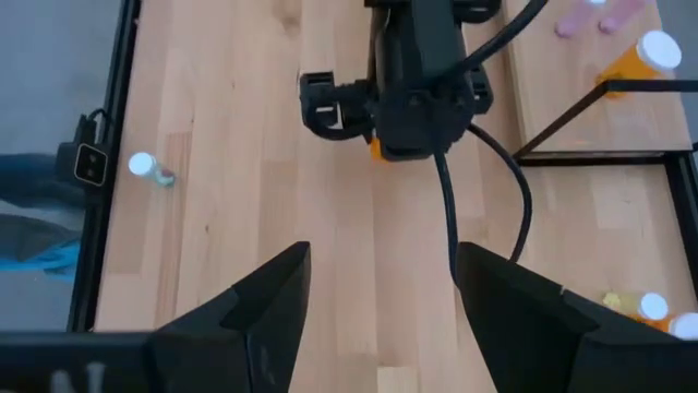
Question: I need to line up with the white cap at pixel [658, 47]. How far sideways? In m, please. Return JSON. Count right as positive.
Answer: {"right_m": 0.314}

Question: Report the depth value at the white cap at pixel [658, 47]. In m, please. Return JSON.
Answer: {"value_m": 0.365}

